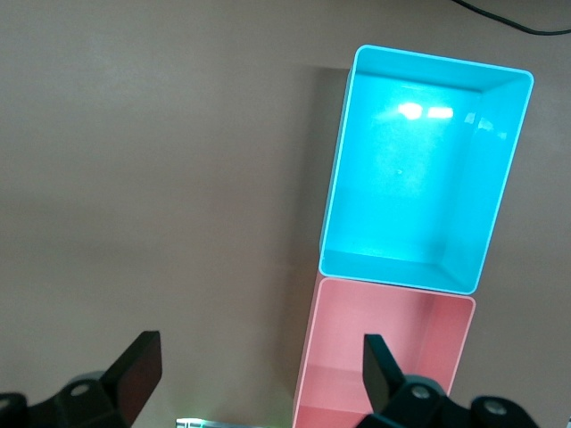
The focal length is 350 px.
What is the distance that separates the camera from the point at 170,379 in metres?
0.655

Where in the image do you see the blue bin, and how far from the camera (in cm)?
(419, 170), 57.8 cm

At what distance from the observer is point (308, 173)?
22.67 inches

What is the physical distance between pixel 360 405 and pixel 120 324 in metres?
0.481

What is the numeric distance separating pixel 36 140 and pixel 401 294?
0.674m

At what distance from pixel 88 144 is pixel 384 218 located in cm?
50.9

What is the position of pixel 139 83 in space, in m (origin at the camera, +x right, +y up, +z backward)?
(-0.235, 0.210, -0.545)

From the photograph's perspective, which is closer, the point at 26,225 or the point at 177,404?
the point at 26,225

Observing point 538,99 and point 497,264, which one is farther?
point 497,264

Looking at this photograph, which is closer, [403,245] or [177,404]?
[403,245]

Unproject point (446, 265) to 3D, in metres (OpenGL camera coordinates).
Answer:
(0.274, -0.086, -0.593)

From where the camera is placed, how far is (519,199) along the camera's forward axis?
58.6 cm

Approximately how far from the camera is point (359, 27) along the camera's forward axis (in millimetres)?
529

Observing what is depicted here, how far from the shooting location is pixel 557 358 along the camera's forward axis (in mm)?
649

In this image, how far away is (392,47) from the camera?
53.5cm

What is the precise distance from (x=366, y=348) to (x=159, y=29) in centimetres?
56.5

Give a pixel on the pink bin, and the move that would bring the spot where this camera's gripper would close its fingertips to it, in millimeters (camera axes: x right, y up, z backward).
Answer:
[343, 343], offset (115, -178, -474)

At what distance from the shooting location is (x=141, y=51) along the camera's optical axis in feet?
1.754

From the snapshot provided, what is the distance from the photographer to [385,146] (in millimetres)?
569
